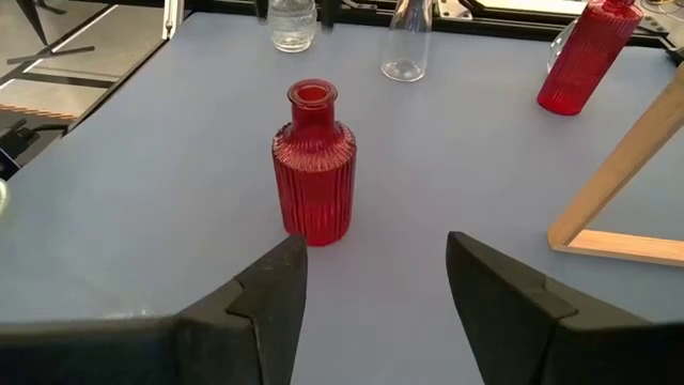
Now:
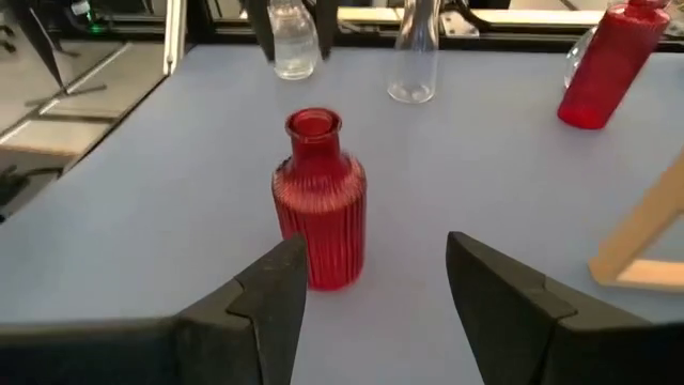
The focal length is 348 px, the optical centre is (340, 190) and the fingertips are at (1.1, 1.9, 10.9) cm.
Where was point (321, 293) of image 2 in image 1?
[312, 248]
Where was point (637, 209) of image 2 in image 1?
[587, 185]
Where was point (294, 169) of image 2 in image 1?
[293, 133]
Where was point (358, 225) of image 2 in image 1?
[347, 184]
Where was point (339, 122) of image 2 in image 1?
[335, 93]
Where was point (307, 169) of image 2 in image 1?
[304, 134]
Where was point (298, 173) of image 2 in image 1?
[296, 137]
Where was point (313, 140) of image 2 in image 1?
[311, 107]
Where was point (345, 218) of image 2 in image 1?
[336, 178]
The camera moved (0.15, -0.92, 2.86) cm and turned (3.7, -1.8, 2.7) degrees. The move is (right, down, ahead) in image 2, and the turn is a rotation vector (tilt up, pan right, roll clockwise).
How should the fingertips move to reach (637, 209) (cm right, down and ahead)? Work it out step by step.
In image 1: (587, 185)
Lens distortion: small
Without the rotation = (587, 185) rotated by (-3.7, 1.8, -2.7) degrees = (604, 195)
Disparity in x = 604 - 637 = -33 px
Pixels from centre = 604 - 340 = 264 px
Depth = (focal length * move right - pixels from centre * move ahead) / disparity = (348 * 0.15 - 264 * 2.86) / (-33) = (52.2 - 755.04) / (-33) = -702.84 / (-33) = 21.3 cm
Right of the camera: about 18.4 cm
Down from the camera: about 1.2 cm
From the fingertips = (right, down, depth) - fingertips = (18.4, 1.2, 21.3) - (1.1, 1.9, 10.9) = (17.3, -0.7, 10.4) cm
If I closed now, would that point be between the fingertips? no
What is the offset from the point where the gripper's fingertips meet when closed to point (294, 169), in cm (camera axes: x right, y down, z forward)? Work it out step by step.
In image 1: (293, 133)
Lens distortion: small
Without the rotation = (293, 133) rotated by (-3.7, 1.8, -2.7) degrees = (302, 158)
Disparity in y = 158 - 169 = -11 px
Pixels from centre = 158 - 190 = -32 px
Depth = (focal length * move down - pixels from centre * move ahead) / disparity = (348 * (-0.92) - (-32) * 2.86) / (-11) = (-320.16 - (-91.52)) / (-11) = -228.64 / (-11) = 20.8 cm
Right of the camera = (x - centre x) * depth / focal length = (294 - 340) * 20.8 / 348 = -2.7 cm
Down from the camera = (y - centre y) * depth / focal length = (169 - 190) * 20.8 / 348 = -1.3 cm
From the fingertips = (right, down, depth) - fingertips = (-2.7, -1.3, 20.8) - (1.1, 1.9, 10.9) = (-3.8, -3.2, 9.9) cm
If I closed now, would that point be between the fingertips? no
